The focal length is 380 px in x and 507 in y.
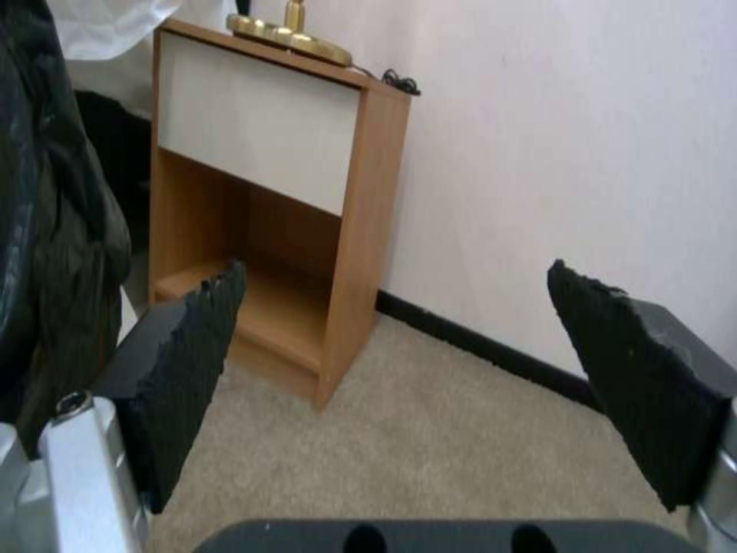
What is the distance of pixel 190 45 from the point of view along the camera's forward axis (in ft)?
1.965

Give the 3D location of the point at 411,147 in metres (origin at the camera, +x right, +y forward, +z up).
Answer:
(0.103, 0.926, 0.242)

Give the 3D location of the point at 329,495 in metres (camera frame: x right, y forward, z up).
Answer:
(-0.058, 0.546, -0.239)

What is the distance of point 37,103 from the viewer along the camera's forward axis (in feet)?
0.317

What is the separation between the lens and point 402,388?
0.787 metres

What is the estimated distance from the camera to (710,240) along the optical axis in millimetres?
764

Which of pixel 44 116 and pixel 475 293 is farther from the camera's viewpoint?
pixel 475 293

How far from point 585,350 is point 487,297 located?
848mm

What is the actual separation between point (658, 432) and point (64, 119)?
0.163m

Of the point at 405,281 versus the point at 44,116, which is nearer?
the point at 44,116

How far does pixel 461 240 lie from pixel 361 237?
35.8cm

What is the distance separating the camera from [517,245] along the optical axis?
2.906 feet

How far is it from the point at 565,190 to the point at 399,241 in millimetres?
395

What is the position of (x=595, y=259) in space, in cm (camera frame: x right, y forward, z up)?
(50.8, 83.7, 3.2)

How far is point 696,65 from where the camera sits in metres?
0.726

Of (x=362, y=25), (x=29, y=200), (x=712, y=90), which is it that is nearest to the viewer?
(x=29, y=200)

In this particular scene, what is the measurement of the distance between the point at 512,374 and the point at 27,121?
3.189 ft

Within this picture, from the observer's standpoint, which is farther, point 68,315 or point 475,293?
point 475,293

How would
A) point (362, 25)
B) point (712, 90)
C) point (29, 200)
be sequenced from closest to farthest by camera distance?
point (29, 200), point (712, 90), point (362, 25)

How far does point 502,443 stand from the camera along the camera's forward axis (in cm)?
72.6

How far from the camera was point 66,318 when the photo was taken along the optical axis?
10.3cm

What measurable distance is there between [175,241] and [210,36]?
0.328 meters

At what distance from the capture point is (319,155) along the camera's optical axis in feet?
1.872
